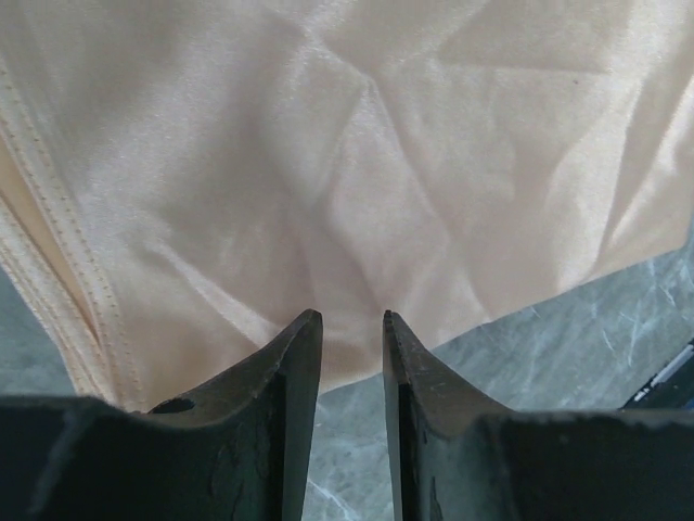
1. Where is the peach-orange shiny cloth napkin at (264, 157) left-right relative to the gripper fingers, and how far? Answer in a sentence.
Measured left/right from the fingertips, the peach-orange shiny cloth napkin sits 1.0 inches left.
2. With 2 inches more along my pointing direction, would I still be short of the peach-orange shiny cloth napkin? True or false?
False.
